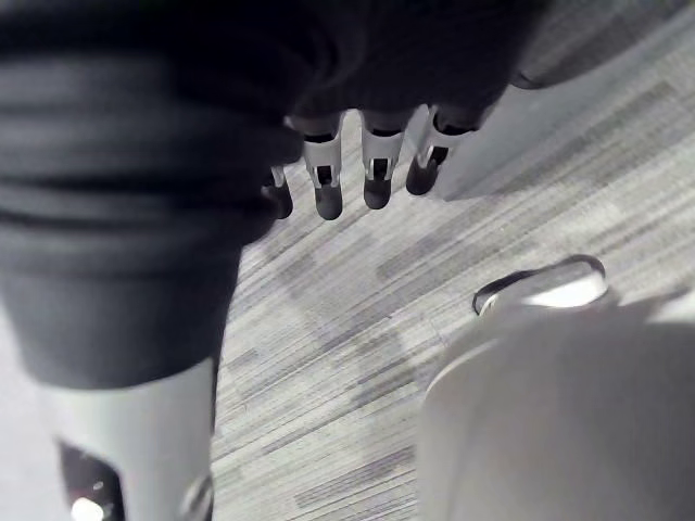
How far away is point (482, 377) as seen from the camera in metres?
0.229

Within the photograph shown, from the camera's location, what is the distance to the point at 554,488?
0.529ft

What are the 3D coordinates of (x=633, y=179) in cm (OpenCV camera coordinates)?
(48.1, -15.3, 53.0)

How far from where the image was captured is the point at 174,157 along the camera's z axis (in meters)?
0.050

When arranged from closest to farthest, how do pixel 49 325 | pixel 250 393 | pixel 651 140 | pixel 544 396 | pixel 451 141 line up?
pixel 49 325 < pixel 451 141 < pixel 544 396 < pixel 651 140 < pixel 250 393

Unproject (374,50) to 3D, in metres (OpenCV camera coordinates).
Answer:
(0.008, -0.048, 0.070)

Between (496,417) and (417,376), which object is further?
(417,376)

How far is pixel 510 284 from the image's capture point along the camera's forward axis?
0.522 meters

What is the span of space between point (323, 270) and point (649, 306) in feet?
1.834

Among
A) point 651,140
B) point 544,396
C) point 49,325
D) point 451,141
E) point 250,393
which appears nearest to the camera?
point 49,325

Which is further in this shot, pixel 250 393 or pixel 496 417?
pixel 250 393

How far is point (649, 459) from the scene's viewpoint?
14.3 centimetres

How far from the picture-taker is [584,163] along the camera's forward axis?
21.48 inches

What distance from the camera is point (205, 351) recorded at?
7.1 cm

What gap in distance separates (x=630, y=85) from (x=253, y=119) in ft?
2.329

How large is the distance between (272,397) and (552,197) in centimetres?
70.8

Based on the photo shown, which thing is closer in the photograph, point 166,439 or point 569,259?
point 166,439

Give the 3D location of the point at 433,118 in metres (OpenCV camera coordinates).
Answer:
(0.035, -0.058, 0.123)

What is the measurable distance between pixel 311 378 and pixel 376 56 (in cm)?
73.0

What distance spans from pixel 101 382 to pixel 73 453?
1.9cm

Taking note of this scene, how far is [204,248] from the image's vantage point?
58 mm

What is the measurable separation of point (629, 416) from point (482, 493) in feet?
0.275

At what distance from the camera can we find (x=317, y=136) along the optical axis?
125 millimetres
